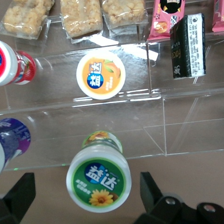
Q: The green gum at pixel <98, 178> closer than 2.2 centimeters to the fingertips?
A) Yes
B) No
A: A) Yes
